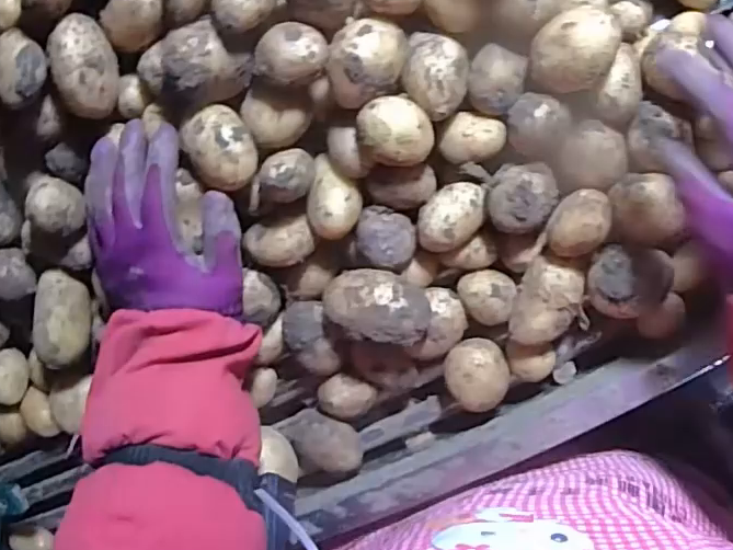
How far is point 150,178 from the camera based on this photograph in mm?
420

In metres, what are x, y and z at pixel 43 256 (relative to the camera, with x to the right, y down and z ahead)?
(-0.260, -0.006, 0.497)

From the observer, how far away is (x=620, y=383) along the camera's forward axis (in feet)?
1.44

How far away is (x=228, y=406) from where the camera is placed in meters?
0.42

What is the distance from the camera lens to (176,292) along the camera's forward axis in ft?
1.46

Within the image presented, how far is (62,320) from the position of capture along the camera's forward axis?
0.51m

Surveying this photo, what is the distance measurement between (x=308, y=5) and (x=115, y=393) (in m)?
0.27

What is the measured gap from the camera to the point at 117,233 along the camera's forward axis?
435 millimetres

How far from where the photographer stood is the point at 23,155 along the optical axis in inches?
18.32

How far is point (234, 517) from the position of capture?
0.38 m

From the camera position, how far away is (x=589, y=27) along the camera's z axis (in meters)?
0.36

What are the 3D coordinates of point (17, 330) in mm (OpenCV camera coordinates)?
(-323, 60, 563)

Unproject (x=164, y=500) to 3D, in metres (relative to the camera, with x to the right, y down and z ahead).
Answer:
(-0.120, 0.131, 0.364)
